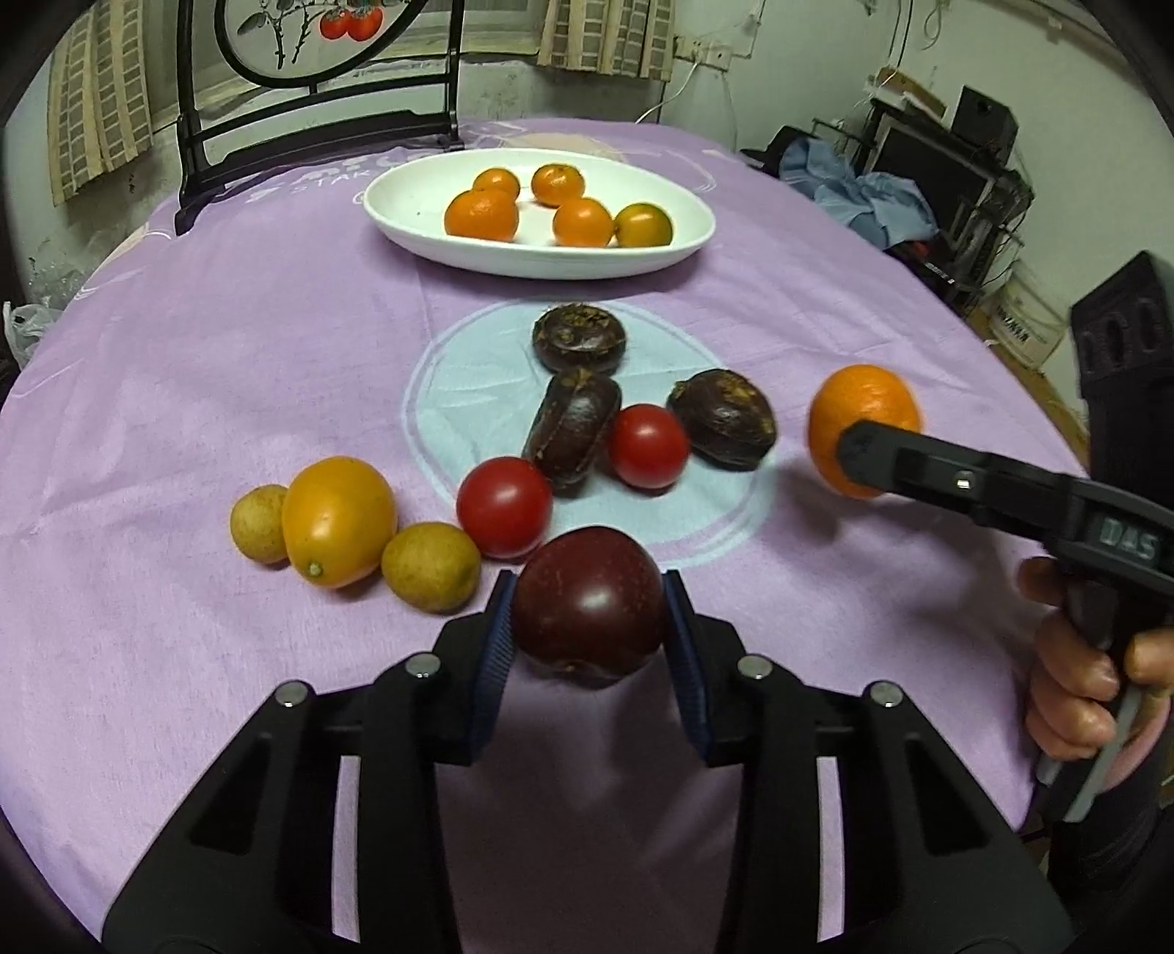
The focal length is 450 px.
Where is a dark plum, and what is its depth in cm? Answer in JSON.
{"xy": [587, 605], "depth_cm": 9.8}
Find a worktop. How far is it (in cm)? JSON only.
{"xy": [219, 366], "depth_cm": 17.4}
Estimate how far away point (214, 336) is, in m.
0.187
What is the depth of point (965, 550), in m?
0.160
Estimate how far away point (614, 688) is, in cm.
11.9
